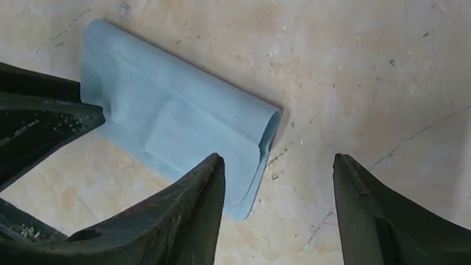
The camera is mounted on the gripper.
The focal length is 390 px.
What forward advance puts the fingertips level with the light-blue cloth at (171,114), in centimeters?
About 5.5 cm.
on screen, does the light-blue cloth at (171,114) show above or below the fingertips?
Above.
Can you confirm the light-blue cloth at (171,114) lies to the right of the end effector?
No
